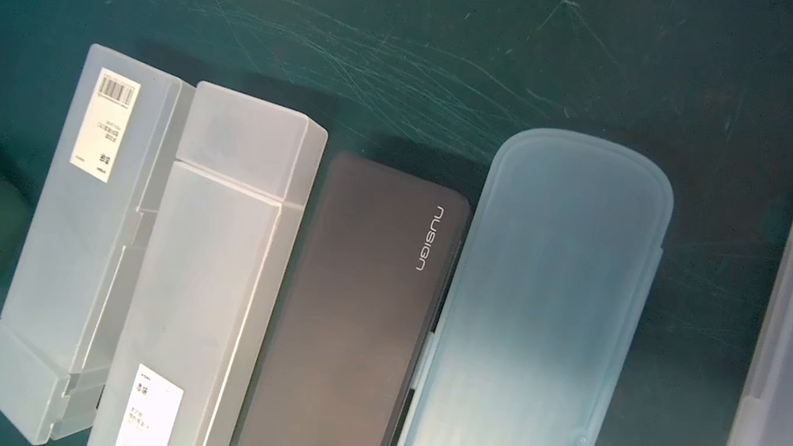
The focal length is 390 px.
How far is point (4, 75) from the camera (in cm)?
28.9
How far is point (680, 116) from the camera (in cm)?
16.8
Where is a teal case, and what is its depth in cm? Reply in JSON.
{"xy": [561, 253], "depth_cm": 16.4}
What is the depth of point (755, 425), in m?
0.15
